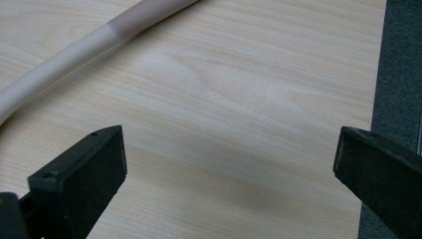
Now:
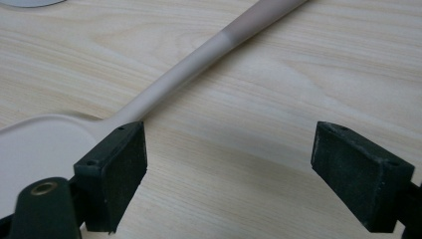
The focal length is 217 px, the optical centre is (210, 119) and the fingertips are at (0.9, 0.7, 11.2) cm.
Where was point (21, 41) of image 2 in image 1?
out of view
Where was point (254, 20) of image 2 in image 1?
[141, 14]
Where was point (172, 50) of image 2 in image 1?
[63, 41]
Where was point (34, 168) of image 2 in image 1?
out of view
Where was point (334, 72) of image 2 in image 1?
[219, 68]
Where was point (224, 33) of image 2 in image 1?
[110, 25]
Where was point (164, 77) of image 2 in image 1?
[43, 65]
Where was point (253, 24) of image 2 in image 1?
[140, 18]
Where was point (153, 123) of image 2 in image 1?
[35, 117]
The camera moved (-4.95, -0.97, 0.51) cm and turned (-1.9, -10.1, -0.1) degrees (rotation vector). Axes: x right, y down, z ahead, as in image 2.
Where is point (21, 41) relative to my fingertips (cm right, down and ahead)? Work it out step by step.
Same point in image 1: out of view, so can't triangulate
Depth by eye: about 20.2 cm
Right of the camera: about -17.8 cm
Down from the camera: about -7.3 cm
From the fingertips = (right, down, depth) - fingertips = (-17.8, -7.3, 20.2) - (0.9, 0.7, 11.2) = (-18.7, -8.0, 9.0) cm
Between the fingers? no
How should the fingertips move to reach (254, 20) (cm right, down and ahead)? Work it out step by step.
Same point in image 1: (141, 14)
Lens distortion: small
Without the rotation = (141, 14) rotated by (1.9, 10.1, 0.1) degrees = (181, 9)
Shift in x = 181 - 254 = -73 px
Pixels from centre = 181 - 210 = -29 px
Depth = (focal length * move right - pixels from centre * move ahead) / shift = (217 * (-4.95) - (-29) * 0.51) / (-73) = (-1074.15 - (-14.79)) / (-73) = -1059.36 / (-73) = 14.5 cm
Right of the camera = (x - centre x) * depth / focal length = (254 - 210) * 14.5 / 217 = 2.9 cm
Down from the camera = (y - centre y) * depth / focal length = (20 - 119) * 14.5 / 217 = -6.6 cm
From the fingertips = (right, down, depth) - fingertips = (2.9, -6.6, 14.5) - (0.9, 0.7, 11.2) = (2.0, -7.3, 3.3) cm
Between the fingers? no
